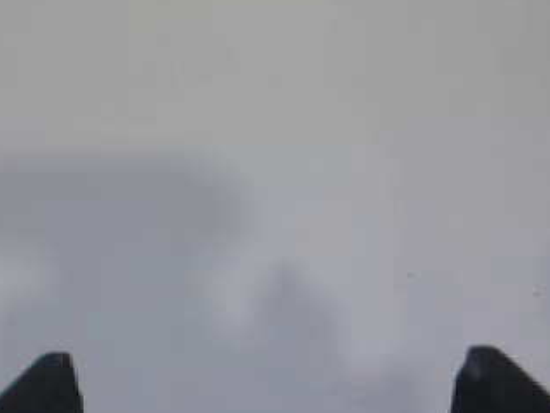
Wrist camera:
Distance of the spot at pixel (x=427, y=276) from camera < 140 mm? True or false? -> False.
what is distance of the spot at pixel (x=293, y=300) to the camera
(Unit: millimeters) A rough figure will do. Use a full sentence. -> Measured from the camera, the spot at pixel (x=293, y=300) is 289 mm away.
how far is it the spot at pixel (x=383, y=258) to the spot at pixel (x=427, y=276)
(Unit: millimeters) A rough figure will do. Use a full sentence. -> The segment joining the spot at pixel (x=383, y=258) and the spot at pixel (x=427, y=276) has a length of 16 mm.
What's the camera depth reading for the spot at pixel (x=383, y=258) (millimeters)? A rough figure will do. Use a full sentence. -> By my estimate, the spot at pixel (x=383, y=258) is 295 mm from the camera.
